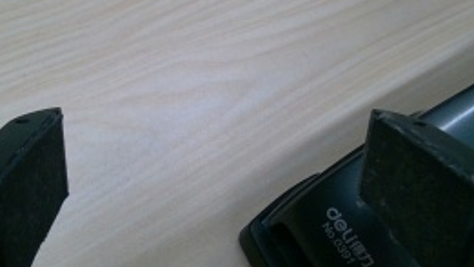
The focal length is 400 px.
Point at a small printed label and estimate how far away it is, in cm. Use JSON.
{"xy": [344, 237], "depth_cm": 13.2}
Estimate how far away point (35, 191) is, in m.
0.085
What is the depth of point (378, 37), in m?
0.231
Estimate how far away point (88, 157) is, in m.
0.183
